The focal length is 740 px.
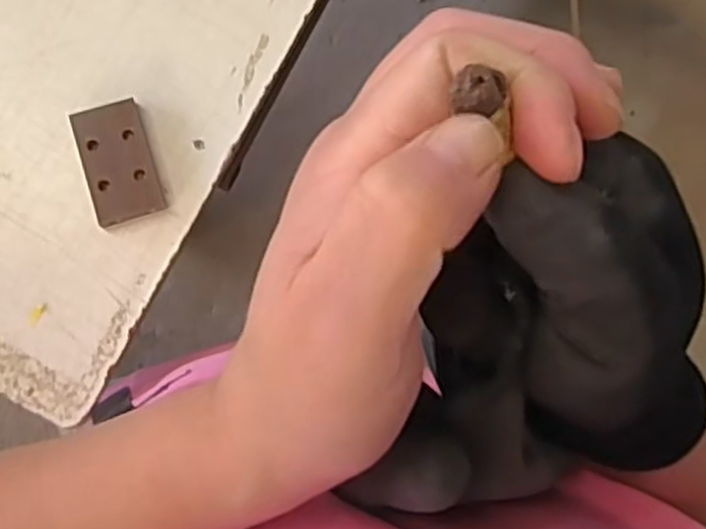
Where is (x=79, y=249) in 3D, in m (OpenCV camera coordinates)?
(-0.239, -0.014, 0.624)

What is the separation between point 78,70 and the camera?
2.108 ft

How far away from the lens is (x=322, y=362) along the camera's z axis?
156 millimetres

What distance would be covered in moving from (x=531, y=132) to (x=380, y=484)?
110 millimetres

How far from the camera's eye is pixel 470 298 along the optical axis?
206mm

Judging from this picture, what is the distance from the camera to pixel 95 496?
0.20m

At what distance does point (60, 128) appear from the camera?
2.087ft

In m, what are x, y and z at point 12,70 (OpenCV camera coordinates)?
(-0.312, -0.177, 0.635)

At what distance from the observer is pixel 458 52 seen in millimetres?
168

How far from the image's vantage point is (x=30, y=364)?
612mm

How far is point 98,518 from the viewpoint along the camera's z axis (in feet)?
0.67

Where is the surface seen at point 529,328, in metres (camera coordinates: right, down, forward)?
(0.046, 0.016, 0.210)

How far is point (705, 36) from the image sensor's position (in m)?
1.58
